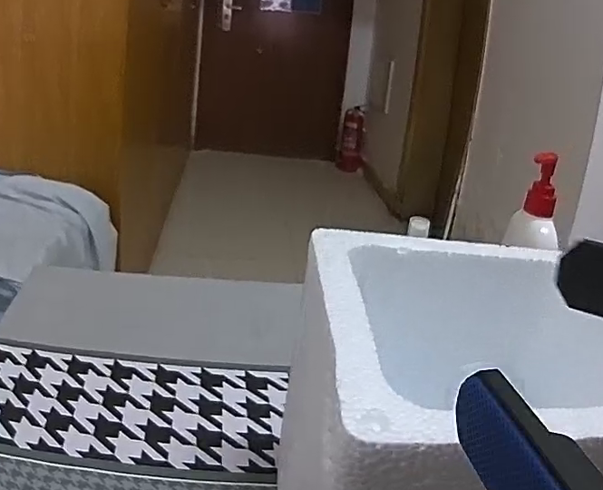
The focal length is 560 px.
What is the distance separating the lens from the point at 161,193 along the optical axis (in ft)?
7.73

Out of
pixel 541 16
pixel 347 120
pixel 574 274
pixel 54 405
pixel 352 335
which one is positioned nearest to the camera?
pixel 574 274

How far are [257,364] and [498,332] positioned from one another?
21.3cm

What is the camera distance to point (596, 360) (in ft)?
0.89

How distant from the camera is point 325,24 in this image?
12.090 feet

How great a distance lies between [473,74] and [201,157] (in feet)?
6.88

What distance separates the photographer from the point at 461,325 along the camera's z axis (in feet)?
1.08

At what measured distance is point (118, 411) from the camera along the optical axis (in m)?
0.38

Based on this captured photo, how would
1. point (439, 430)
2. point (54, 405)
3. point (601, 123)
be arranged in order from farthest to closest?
point (601, 123) > point (54, 405) > point (439, 430)

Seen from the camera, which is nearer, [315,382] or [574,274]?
[574,274]

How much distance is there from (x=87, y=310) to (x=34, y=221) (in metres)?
0.82

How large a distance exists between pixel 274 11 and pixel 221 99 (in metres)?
0.73

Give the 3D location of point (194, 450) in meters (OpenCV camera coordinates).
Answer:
(-0.069, 0.141, 0.358)

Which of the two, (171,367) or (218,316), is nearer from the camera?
(171,367)

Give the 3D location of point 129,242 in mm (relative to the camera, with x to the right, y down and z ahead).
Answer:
(-521, -4, 1640)

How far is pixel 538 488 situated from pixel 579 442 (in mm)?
110

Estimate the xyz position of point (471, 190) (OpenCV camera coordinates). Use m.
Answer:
(0.693, -0.212, 2.181)

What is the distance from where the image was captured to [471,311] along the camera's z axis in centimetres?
32.6

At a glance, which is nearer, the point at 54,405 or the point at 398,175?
the point at 54,405

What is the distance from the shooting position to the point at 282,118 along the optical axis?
3.91 metres

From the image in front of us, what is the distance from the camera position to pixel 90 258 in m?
1.30

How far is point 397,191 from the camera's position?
3079 millimetres

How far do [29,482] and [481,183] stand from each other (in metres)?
2.04
